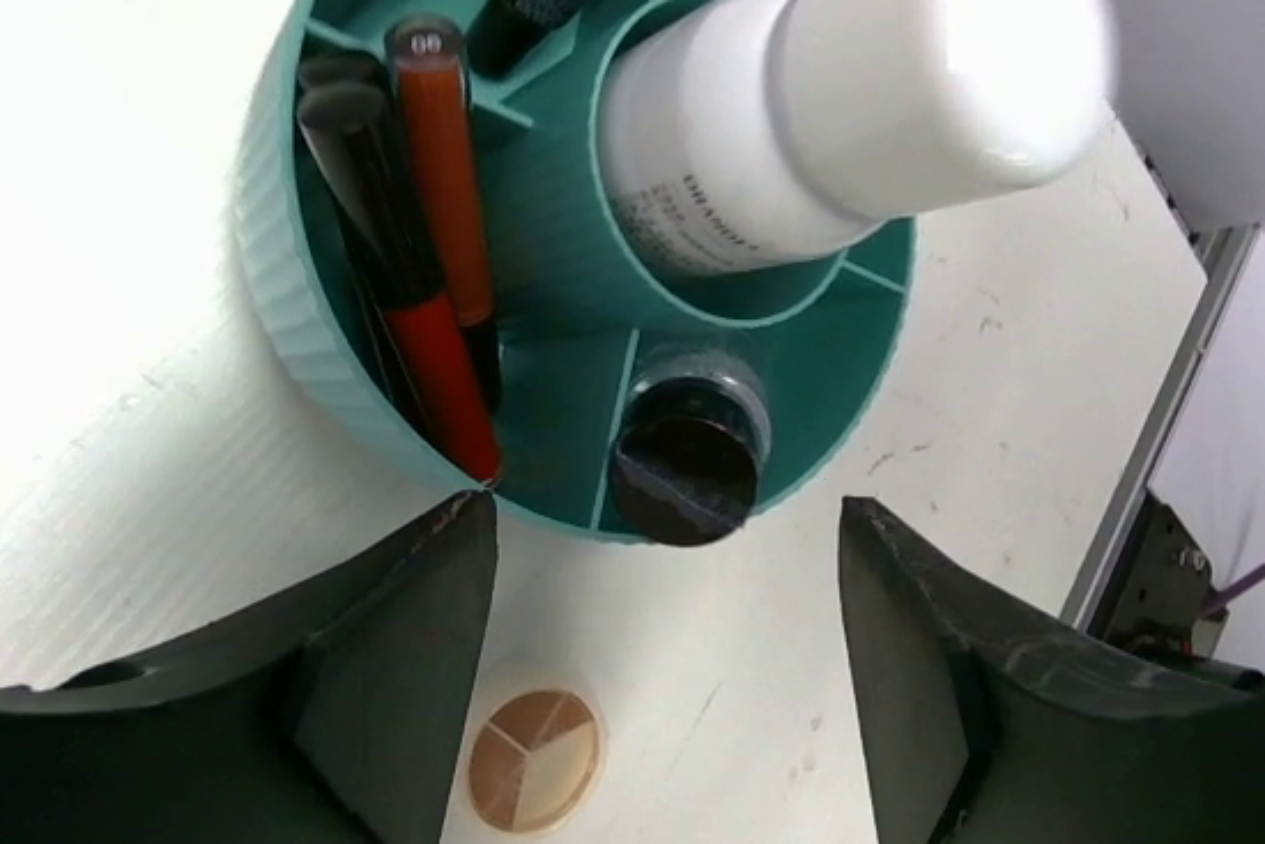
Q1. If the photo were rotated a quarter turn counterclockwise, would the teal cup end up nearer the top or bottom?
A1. Bottom

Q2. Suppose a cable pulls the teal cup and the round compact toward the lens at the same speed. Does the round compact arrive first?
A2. No

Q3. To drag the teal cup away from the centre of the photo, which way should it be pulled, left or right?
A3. Left

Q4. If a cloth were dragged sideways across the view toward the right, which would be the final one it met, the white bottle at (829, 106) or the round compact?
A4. The white bottle

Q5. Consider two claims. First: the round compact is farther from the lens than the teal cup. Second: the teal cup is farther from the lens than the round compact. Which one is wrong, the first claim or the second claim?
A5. The second claim

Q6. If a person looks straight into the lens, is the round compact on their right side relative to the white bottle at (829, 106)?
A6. Yes

